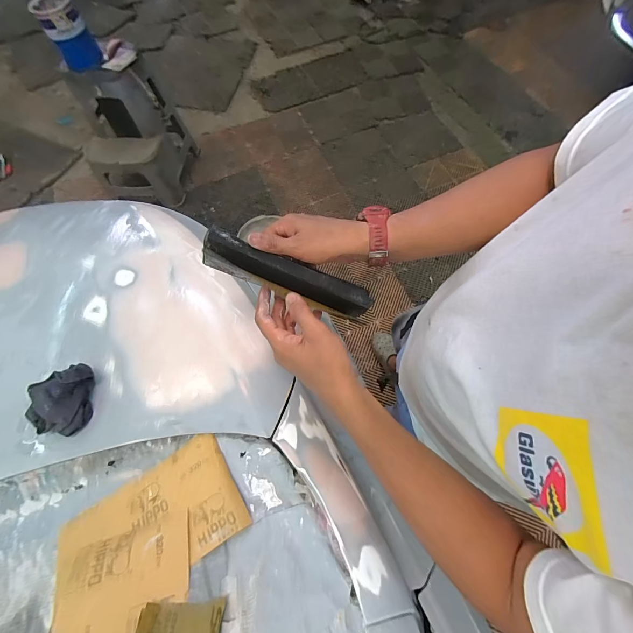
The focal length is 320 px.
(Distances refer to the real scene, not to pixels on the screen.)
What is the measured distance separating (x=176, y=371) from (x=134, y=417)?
0.286ft

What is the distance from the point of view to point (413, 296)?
5.267ft

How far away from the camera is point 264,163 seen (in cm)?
201.5

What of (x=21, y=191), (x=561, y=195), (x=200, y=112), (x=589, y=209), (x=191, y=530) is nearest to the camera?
(x=589, y=209)

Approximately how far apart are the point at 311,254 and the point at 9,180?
2545mm

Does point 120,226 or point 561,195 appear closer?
point 561,195

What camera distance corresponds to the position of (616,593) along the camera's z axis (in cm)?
18.8

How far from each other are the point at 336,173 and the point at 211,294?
1.60 meters

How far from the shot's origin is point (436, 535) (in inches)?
11.93

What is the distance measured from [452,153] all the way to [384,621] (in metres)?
2.28

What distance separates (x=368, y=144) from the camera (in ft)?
6.68

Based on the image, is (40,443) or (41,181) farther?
(41,181)

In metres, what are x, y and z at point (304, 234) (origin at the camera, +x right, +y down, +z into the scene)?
(-0.015, -0.101, 0.400)

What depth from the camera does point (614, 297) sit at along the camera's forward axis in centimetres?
19.3

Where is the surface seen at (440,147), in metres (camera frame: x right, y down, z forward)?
(0.778, -1.063, 2.023)

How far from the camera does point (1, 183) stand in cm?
191.7

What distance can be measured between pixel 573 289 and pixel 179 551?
491mm

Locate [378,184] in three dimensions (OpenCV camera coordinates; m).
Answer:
(0.376, -0.800, 1.944)

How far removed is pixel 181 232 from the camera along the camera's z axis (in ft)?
2.44

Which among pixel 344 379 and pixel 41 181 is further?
pixel 41 181

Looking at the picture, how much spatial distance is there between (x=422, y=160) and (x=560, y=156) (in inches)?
75.30

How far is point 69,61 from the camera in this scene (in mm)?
1342

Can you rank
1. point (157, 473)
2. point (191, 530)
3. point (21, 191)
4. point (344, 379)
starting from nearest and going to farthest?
point (344, 379)
point (191, 530)
point (157, 473)
point (21, 191)
